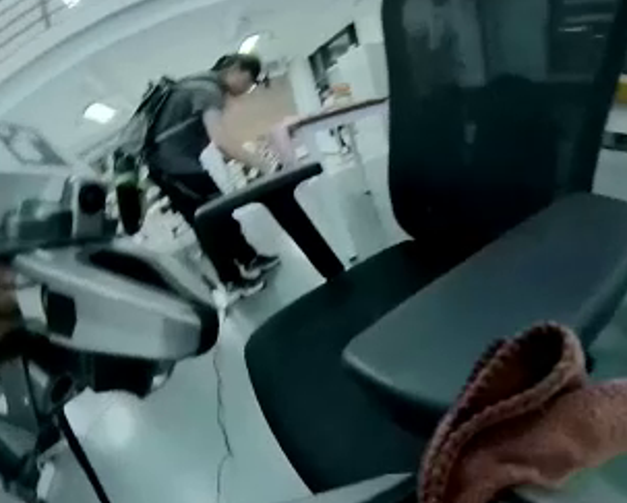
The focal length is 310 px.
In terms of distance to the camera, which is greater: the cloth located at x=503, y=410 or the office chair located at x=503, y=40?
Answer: The office chair is the farther one.
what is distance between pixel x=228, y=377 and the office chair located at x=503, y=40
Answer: Close to 1.43 metres.
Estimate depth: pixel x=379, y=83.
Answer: Roughly 4.28 metres from the viewpoint.
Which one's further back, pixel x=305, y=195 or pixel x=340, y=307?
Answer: Pixel x=305, y=195 is deeper.
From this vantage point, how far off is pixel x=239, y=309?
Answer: Maybe 1.85 metres.
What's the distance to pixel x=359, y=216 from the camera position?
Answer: About 2.38 metres.
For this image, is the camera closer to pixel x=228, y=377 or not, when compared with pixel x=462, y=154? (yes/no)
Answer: no
